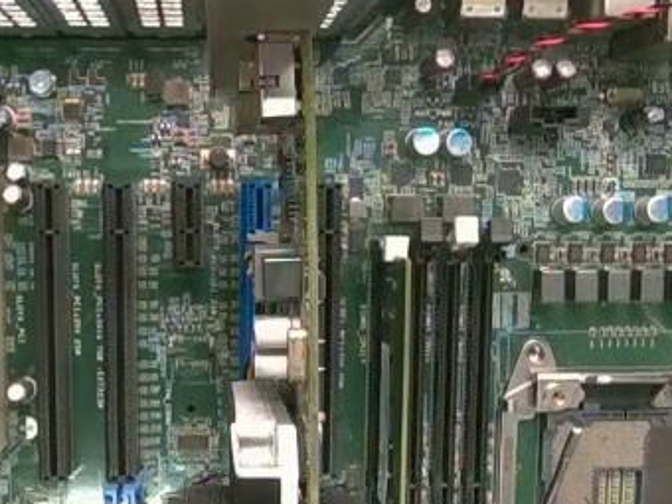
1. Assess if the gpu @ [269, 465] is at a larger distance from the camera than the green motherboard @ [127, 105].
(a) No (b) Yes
a
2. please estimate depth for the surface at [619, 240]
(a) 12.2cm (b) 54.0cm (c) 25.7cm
c
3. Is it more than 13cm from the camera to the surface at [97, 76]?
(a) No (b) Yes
b
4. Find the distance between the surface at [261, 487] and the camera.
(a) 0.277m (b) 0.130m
b
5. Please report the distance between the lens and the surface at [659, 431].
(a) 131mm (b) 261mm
b
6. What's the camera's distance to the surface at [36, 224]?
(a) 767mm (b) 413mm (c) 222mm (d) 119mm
c
